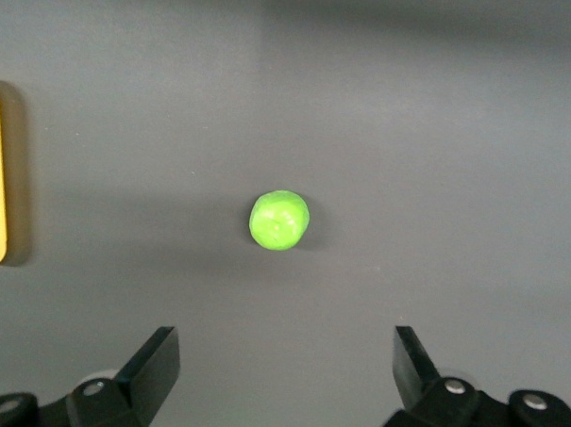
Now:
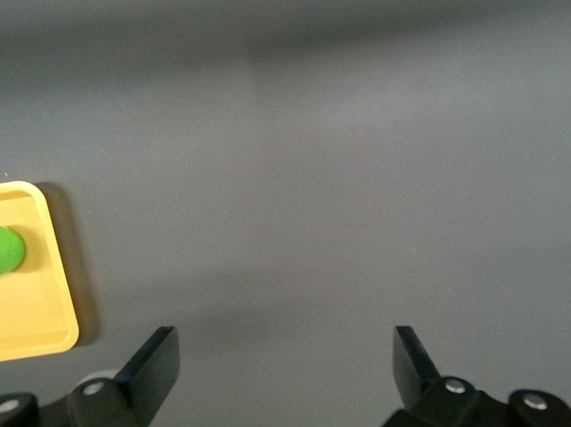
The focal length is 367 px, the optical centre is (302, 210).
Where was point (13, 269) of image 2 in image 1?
out of view
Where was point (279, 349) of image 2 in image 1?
[212, 326]
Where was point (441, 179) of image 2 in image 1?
[428, 204]
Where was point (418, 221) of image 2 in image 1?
[391, 240]
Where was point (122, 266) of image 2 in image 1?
[69, 196]
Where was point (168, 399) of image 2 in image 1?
[87, 342]
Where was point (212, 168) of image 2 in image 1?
[191, 121]
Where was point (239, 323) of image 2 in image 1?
[178, 289]
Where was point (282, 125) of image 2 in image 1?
[278, 97]
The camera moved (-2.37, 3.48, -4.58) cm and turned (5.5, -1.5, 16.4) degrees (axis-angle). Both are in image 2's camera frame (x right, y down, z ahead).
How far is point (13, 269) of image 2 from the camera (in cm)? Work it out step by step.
In image 1: out of view, so can't triangulate
Depth by eye ~ 54.7 cm
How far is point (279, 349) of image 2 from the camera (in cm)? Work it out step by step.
In image 1: (212, 326)
Lens distortion: small
Corrected for the turn = (212, 326) rotated by (-5.5, 1.5, -16.4) degrees = (261, 385)
Shift in y = 385 - 349 = 36 px
Pixels from centre = 385 - 210 = 175 px
Depth = (focal length * move down - pixels from centre * move ahead) / shift = (367 * 3.48 - 175 * (-4.58)) / 36 = (1277.16 - (-801.5)) / 36 = 2078.66 / 36 = 57.7 cm
